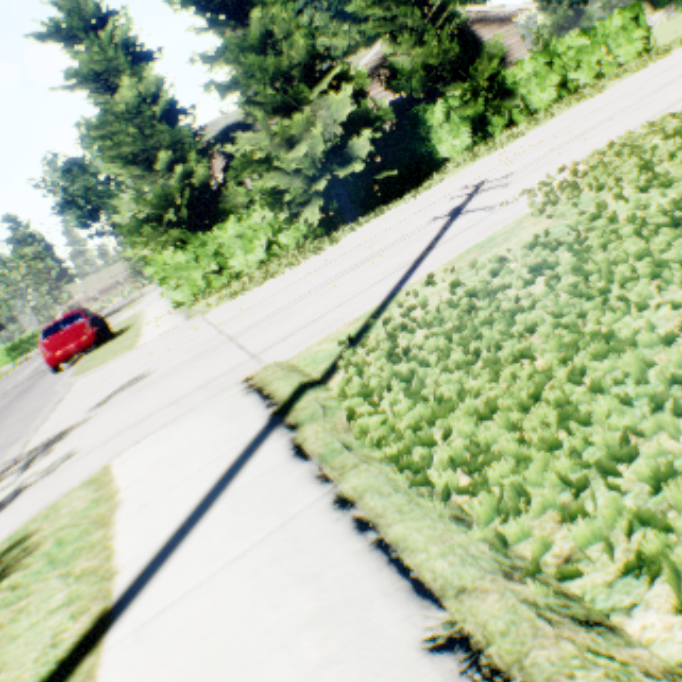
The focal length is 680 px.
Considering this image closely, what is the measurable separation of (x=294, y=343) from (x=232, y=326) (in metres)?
4.50

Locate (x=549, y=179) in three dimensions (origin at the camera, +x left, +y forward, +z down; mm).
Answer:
(-2875, 8891, -2225)

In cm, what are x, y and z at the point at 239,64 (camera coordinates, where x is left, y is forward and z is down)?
(291, 1870, -792)

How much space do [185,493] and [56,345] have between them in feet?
66.8

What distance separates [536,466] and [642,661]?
3.41 feet

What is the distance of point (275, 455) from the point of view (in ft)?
14.6

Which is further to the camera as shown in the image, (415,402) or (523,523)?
(415,402)

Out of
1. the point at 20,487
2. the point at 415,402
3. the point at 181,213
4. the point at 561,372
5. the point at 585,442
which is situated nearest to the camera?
the point at 585,442

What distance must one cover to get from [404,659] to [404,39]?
24833mm

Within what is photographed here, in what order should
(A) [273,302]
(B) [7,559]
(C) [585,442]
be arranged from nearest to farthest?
(C) [585,442] → (B) [7,559] → (A) [273,302]

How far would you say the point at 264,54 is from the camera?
18.8m

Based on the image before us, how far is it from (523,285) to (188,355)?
7335 mm

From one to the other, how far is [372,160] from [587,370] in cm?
2152

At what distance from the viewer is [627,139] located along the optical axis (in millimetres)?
8672

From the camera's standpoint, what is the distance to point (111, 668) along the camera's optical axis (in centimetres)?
317

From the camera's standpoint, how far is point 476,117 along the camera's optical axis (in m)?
24.4

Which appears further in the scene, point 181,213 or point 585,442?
point 181,213

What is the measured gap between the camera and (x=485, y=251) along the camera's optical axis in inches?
281

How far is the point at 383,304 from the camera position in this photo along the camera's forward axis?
7.37 metres

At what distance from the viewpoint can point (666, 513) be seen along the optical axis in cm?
213

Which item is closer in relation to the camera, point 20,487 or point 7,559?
point 7,559

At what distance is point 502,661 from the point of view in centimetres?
195

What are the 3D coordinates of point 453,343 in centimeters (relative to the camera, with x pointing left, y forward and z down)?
(-81, 486, -1)
